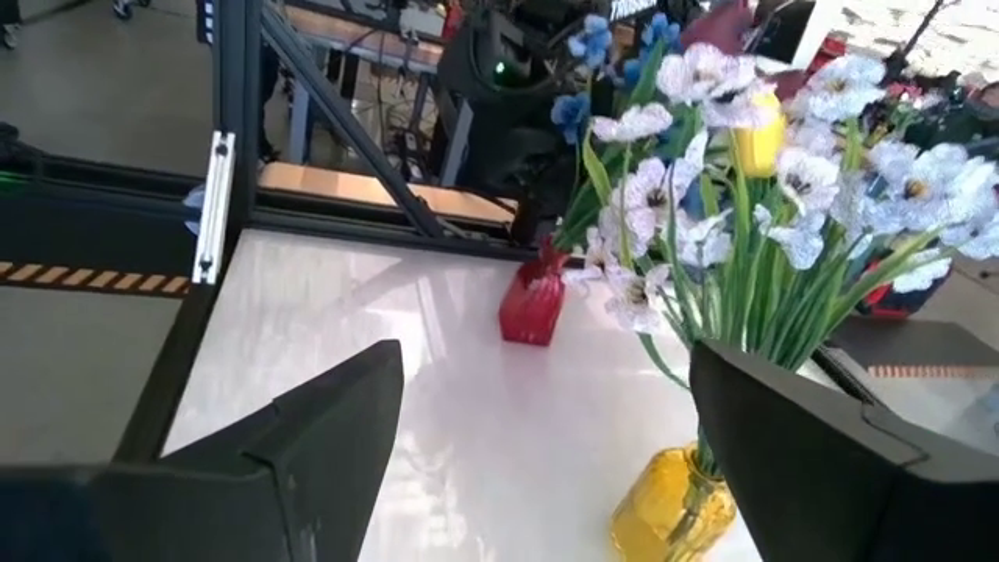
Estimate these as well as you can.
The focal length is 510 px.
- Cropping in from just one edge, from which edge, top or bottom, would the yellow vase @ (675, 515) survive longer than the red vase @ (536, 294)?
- Top.
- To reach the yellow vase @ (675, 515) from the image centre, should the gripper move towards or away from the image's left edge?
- Away from.
